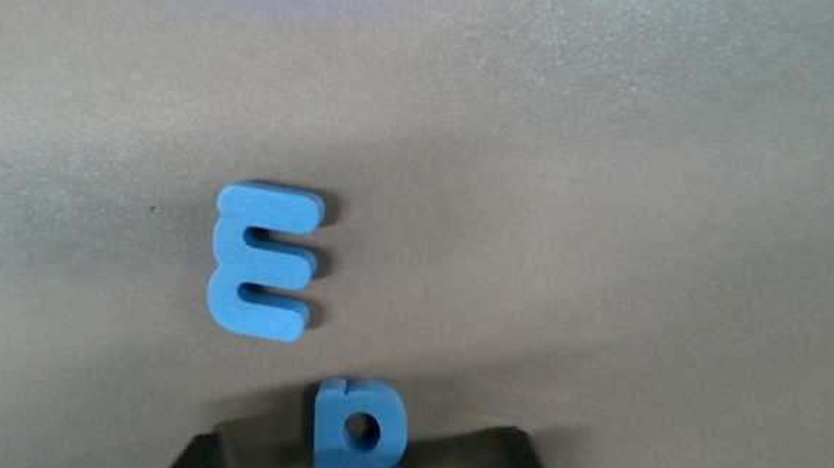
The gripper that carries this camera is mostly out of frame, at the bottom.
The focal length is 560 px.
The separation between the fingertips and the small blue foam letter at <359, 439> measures 0.020 m.
